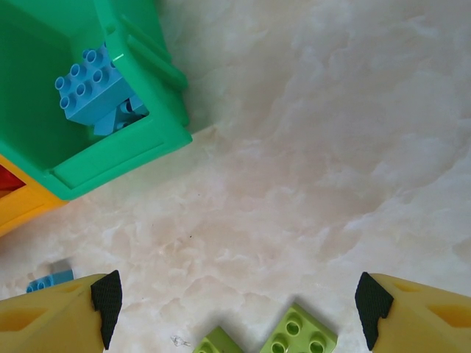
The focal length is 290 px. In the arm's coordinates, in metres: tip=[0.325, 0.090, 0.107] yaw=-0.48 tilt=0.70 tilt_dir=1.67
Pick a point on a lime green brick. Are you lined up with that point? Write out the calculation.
Lime green brick: at (298, 334)
Where the gripper would land if it went straight down: (301, 252)
Error right in the picture ≈ -0.001 m
Error up in the picture ≈ -0.047 m
Picture right, in the arm's axes = (cos(yaw), sin(yaw)) = (cos(-0.48), sin(-0.48)) = (0.887, -0.462)
Picture up, in the arm's axes = (-sin(yaw), cos(yaw)) = (0.462, 0.887)
Move = error right × picture right + error up × picture up = -0.001 × (0.887, -0.462) + (-0.047) × (0.462, 0.887) = (-0.023, -0.041) m
New position = tip + move = (0.325, 0.090) + (-0.023, -0.041) = (0.302, 0.049) m
Distance to move = √((-0.023)² + (-0.041)²) = 0.047 m
Lined up (within 0.02 m)? 0.047 ≥ 0.02, so no
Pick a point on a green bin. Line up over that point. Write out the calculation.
Green bin: at (46, 34)
Where the gripper would land if it went straight down: (301, 252)
Error right in the picture ≈ -0.215 m
Error up in the picture ≈ 0.186 m
Picture right, in the arm's axes = (cos(yaw), sin(yaw)) = (cos(-0.48), sin(-0.48)) = (0.887, -0.462)
Picture up, in the arm's axes = (-sin(yaw), cos(yaw)) = (0.462, 0.887)
Move = error right × picture right + error up × picture up = -0.215 × (0.887, -0.462) + 0.186 × (0.462, 0.887) = (-0.105, 0.264) m
New position = tip + move = (0.325, 0.090) + (-0.105, 0.264) = (0.220, 0.354) m
Distance to move = √((-0.105)² + 0.264²) = 0.284 m
Lined up to begin with (within 0.02 m)? 0.284 ≥ 0.02, so no
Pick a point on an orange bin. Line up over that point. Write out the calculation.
Orange bin: at (23, 204)
Where the gripper would land if it went straight down: (301, 252)
Error right in the picture ≈ -0.217 m
Error up in the picture ≈ 0.033 m
Picture right, in the arm's axes = (cos(yaw), sin(yaw)) = (cos(-0.48), sin(-0.48)) = (0.887, -0.462)
Picture up, in the arm's axes = (-sin(yaw), cos(yaw)) = (0.462, 0.887)
Move = error right × picture right + error up × picture up = -0.217 × (0.887, -0.462) + 0.033 × (0.462, 0.887) = (-0.177, 0.130) m
New position = tip + move = (0.325, 0.090) + (-0.177, 0.130) = (0.148, 0.220) m
Distance to move = √((-0.177)² + 0.130²) = 0.220 m
Lined up to begin with (within 0.02 m)? 0.220 ≥ 0.02, so no
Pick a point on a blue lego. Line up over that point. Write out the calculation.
Blue lego: at (59, 277)
Where the gripper would land if it went straight down: (301, 252)
Error right in the picture ≈ -0.207 m
Error up in the picture ≈ -0.030 m
Picture right, in the arm's axes = (cos(yaw), sin(yaw)) = (cos(-0.48), sin(-0.48)) = (0.887, -0.462)
Picture up, in the arm's axes = (-sin(yaw), cos(yaw)) = (0.462, 0.887)
Move = error right × picture right + error up × picture up = -0.207 × (0.887, -0.462) + (-0.030) × (0.462, 0.887) = (-0.197, 0.069) m
New position = tip + move = (0.325, 0.090) + (-0.197, 0.069) = (0.128, 0.159) m
Distance to move = √((-0.197)² + 0.069²) = 0.209 m
Lined up to begin with (within 0.02 m)? 0.209 ≥ 0.02, so no
